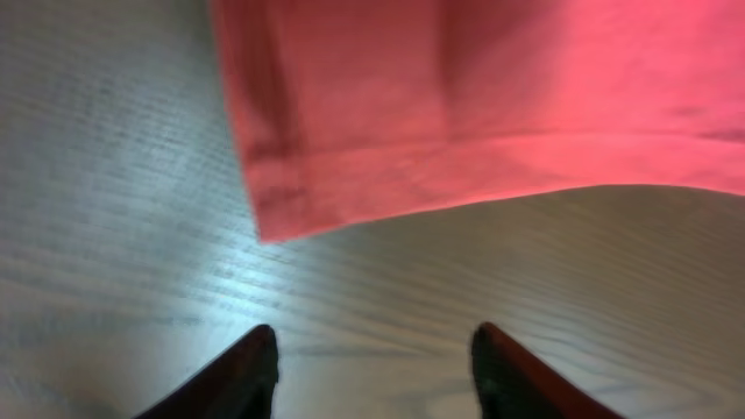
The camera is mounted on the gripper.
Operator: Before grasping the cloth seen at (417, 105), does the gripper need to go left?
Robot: no
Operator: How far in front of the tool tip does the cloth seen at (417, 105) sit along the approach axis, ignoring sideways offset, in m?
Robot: 0.070 m
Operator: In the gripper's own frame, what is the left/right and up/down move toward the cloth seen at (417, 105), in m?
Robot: right: 0.016 m, up: 0.046 m
